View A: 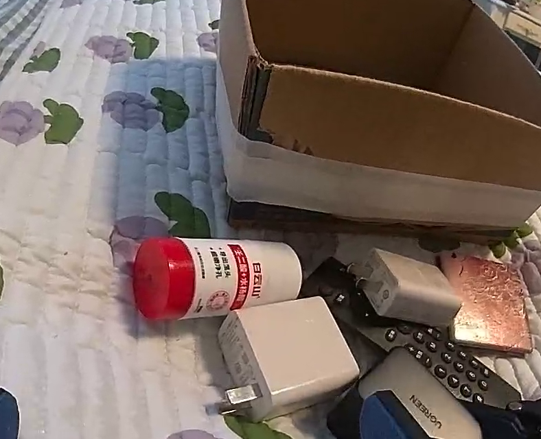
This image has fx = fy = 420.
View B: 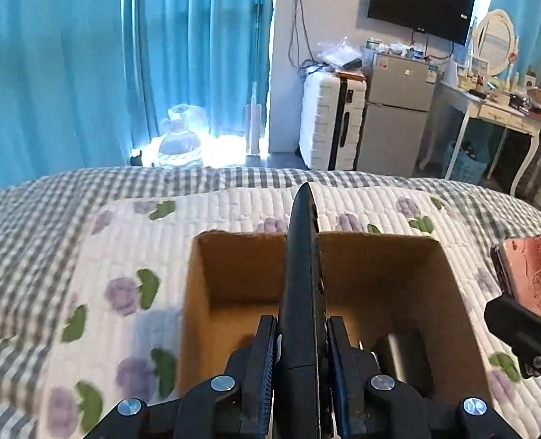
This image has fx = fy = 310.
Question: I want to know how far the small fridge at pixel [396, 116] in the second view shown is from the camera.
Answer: Looks like 159.7cm.

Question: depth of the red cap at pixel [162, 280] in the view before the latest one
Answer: It's roughly 16.4cm from the lens.

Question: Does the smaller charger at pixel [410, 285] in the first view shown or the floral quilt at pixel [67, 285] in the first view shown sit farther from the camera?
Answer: I think the smaller charger.

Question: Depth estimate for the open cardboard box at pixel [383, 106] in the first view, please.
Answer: The depth is 17.3cm.

